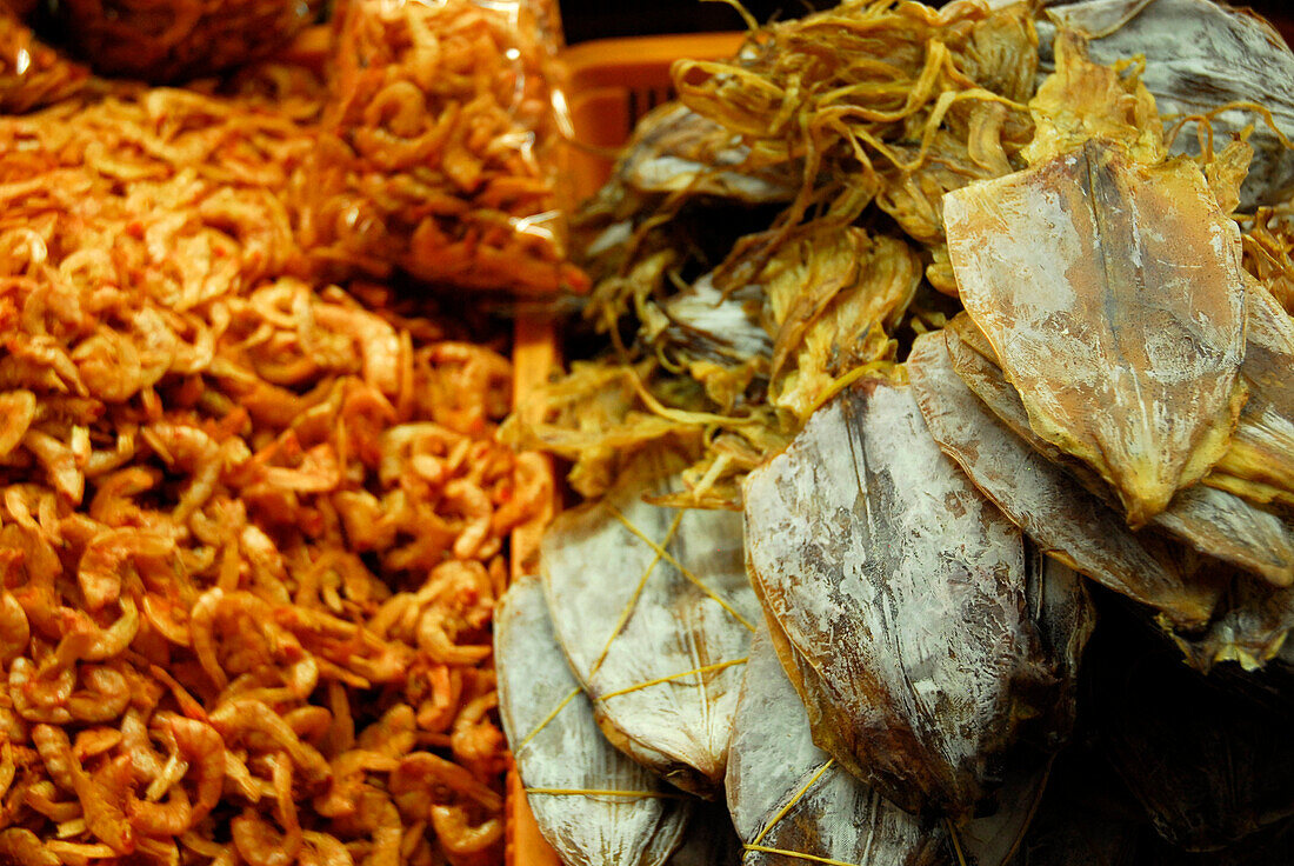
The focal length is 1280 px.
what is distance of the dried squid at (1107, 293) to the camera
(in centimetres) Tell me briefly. Maybe 55.0 cm.
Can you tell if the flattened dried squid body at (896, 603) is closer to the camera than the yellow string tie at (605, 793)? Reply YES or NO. YES
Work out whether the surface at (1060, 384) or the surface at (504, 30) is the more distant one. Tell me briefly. I think the surface at (504, 30).
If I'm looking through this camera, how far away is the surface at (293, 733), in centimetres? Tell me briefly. It's about 66.6 cm away.
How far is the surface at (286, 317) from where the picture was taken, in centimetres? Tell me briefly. Depth: 79.4 cm.
